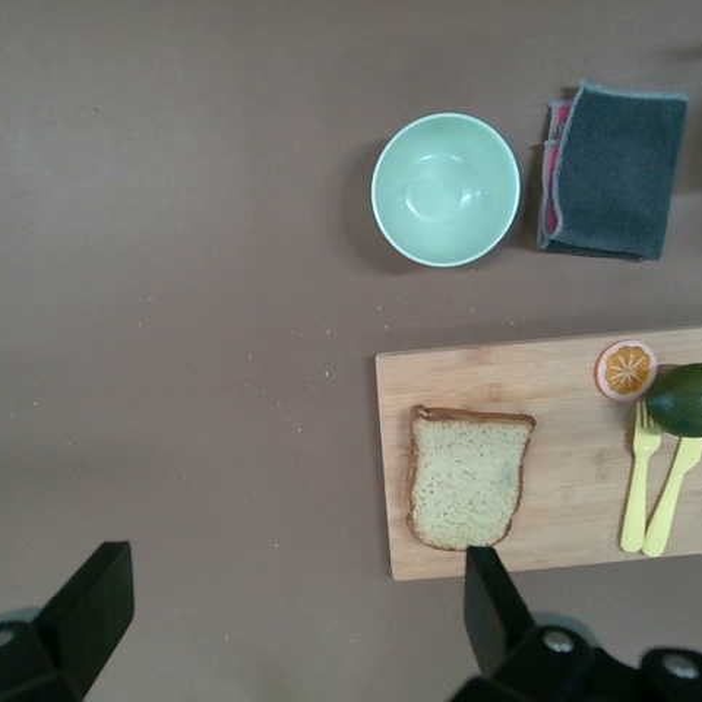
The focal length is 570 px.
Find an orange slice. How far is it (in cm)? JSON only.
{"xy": [625, 372], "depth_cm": 52.9}
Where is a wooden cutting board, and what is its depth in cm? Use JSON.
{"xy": [576, 468], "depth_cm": 55.7}
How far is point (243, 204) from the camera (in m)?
0.509
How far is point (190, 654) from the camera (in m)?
0.615
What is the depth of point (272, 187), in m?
0.506
